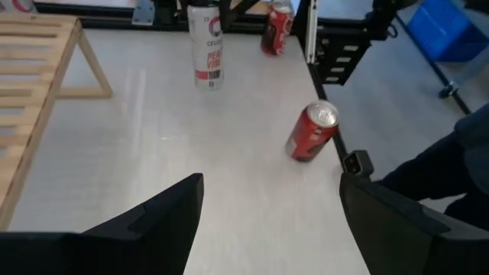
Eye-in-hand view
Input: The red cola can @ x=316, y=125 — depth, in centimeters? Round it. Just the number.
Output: 39
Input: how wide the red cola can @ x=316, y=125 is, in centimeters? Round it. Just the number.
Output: 6
